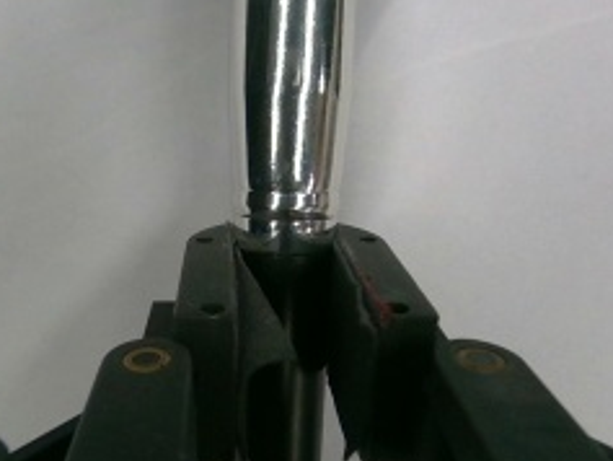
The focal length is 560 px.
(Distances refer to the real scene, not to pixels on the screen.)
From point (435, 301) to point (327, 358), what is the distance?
0.148 ft

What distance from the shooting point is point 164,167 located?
117 millimetres

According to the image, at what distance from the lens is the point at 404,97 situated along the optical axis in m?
0.12

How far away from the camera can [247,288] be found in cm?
8.5

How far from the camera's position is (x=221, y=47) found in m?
0.12

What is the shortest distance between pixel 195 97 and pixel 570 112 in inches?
3.16

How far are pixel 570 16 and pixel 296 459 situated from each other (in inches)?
4.19

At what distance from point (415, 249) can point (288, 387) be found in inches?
2.04

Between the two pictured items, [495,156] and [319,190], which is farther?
[495,156]

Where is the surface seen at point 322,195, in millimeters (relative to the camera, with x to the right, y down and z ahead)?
(2, -5, 86)

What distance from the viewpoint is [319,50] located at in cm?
8.0

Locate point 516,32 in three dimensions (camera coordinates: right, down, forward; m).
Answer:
(0.043, -0.042, 0.126)

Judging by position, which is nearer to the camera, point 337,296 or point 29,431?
point 337,296

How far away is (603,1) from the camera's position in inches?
5.07

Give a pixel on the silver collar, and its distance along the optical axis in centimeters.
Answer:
(290, 78), 7.9 centimeters

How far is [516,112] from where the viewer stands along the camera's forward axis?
12.8 centimetres

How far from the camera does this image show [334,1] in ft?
0.26
